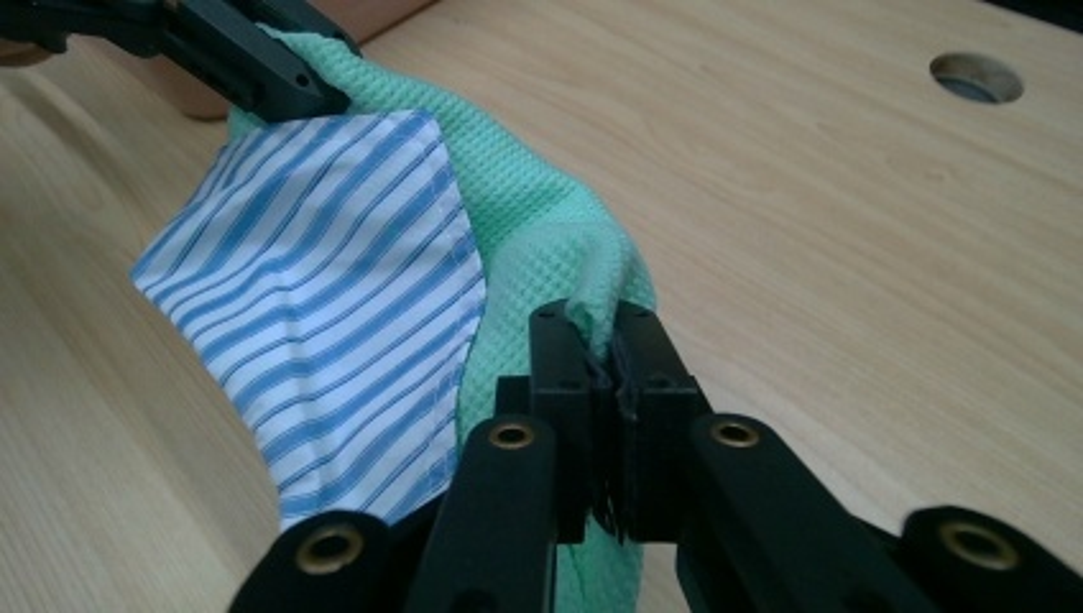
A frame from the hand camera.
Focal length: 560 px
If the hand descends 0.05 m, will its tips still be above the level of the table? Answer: yes
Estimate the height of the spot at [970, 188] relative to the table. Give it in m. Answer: 0.000
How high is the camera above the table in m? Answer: 0.198
